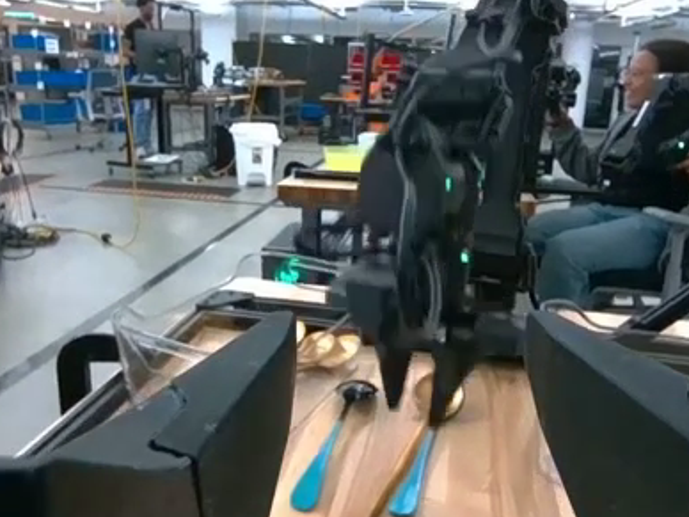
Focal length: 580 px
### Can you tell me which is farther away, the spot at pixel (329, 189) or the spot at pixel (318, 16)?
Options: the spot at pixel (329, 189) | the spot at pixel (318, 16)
the spot at pixel (318, 16)

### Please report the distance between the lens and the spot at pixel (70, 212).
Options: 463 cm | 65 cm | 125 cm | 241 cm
463 cm

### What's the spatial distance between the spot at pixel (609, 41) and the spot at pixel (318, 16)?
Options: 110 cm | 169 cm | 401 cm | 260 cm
260 cm

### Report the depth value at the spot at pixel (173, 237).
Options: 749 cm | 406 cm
406 cm

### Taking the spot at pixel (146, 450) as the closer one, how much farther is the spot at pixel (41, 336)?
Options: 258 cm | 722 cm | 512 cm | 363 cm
258 cm

